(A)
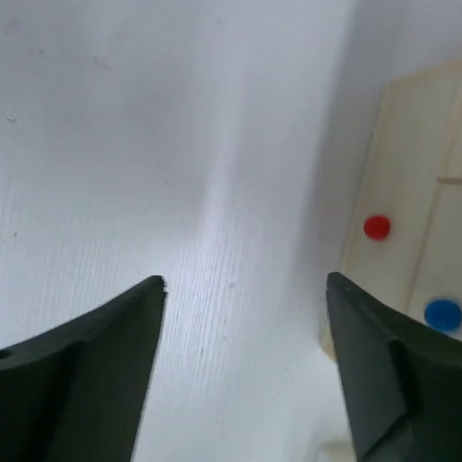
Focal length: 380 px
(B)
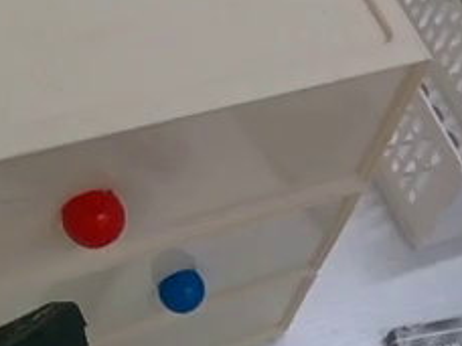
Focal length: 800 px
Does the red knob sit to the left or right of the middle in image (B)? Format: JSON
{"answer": "left"}
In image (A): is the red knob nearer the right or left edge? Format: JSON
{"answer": "right"}
